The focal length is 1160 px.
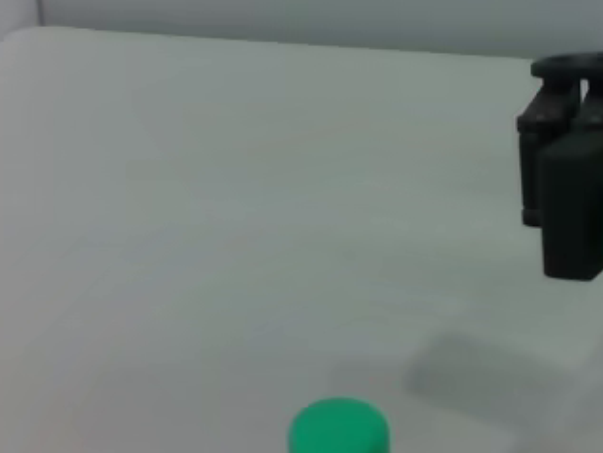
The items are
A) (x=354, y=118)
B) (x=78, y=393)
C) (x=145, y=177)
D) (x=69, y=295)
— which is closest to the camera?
(x=78, y=393)

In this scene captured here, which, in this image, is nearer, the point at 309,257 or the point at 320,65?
the point at 309,257

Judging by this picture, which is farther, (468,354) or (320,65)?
(320,65)

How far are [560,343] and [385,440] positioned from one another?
25.0 cm

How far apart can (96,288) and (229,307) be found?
0.193 feet

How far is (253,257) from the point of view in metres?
0.525

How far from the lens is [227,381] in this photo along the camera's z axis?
1.464ft

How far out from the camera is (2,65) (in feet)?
2.346

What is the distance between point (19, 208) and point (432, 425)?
9.49 inches

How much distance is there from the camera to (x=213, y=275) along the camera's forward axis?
1.683 feet

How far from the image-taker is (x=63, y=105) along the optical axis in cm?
66.7

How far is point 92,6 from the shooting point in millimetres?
778

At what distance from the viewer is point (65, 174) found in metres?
0.593

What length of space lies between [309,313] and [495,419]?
0.097 metres

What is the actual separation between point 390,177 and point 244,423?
20.9 cm

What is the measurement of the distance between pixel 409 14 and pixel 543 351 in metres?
0.349

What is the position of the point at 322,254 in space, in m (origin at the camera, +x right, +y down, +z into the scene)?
(0.010, 0.013, 0.529)

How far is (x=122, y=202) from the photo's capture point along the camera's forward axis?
0.569m

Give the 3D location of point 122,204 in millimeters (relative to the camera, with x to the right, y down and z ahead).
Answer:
(-87, -11, 567)

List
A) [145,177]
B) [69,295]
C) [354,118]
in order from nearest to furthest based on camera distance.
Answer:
1. [69,295]
2. [145,177]
3. [354,118]

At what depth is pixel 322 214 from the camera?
0.561 m

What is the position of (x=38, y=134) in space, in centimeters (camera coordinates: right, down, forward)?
(-14.1, -5.0, 63.3)

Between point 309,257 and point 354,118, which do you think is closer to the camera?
point 309,257
